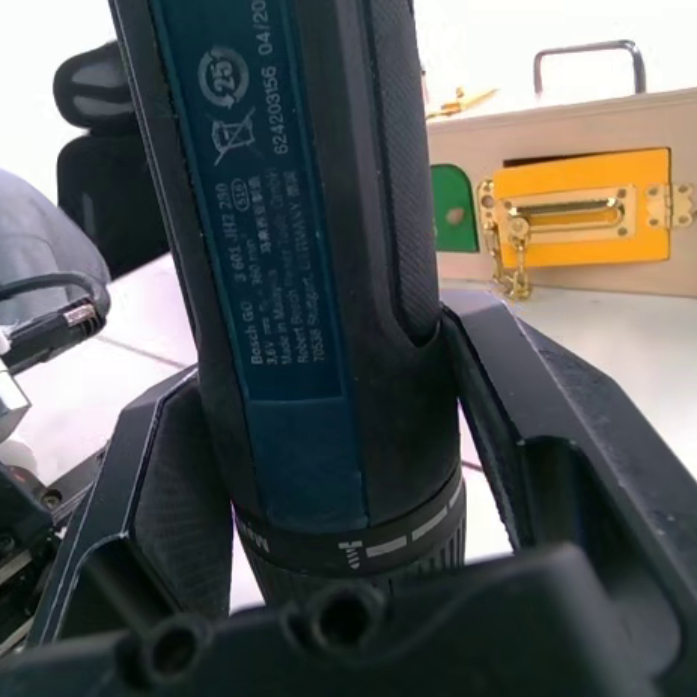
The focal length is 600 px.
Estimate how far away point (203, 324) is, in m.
0.072
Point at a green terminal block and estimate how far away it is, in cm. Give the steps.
Pixel: (456, 223)
Opposite edges: (451, 165), (457, 252)
Size in the image = sqrt((457 - 451)**2 + (252 - 165)**2) = 87 px
Actual size ~ 6.4 cm
Depth = focal length * actual size / size in the image = 600 * 6.4 / 87 = 44.1 cm
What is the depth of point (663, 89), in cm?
32.6
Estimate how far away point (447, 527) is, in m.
0.083
